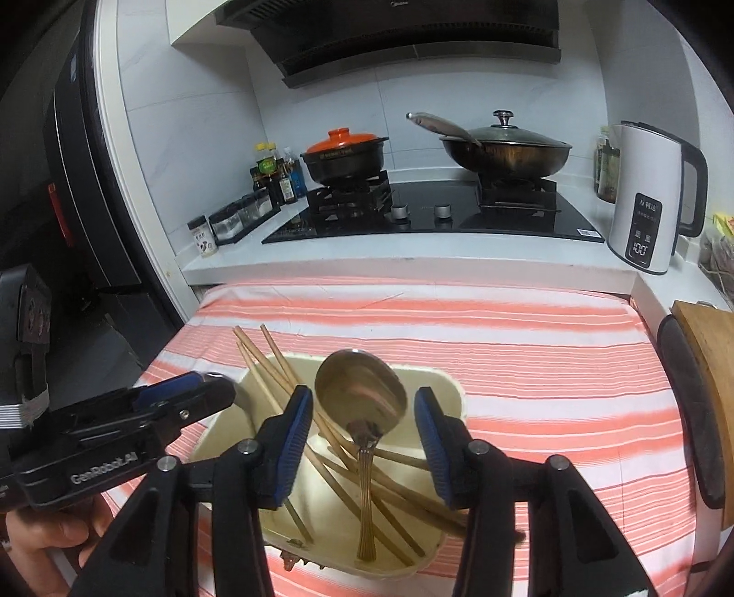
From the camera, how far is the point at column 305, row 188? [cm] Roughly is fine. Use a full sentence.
From the look of it, the point at column 305, row 188 is 93 cm from the camera.
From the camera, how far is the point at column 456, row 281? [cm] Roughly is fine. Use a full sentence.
From the look of it, the point at column 456, row 281 is 41 cm from the camera.
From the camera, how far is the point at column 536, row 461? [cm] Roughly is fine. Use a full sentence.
From the look of it, the point at column 536, row 461 is 19 cm from the camera.
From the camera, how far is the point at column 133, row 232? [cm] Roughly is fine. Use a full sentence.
From the look of it, the point at column 133, row 232 is 51 cm from the camera.
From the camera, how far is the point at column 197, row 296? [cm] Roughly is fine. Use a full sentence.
From the look of it, the point at column 197, row 296 is 68 cm from the camera.
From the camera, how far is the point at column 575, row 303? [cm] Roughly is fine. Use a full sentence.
From the look of it, the point at column 575, row 303 is 32 cm from the camera.
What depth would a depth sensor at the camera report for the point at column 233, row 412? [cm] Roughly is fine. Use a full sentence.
From the look of it, the point at column 233, row 412 is 18 cm from the camera.
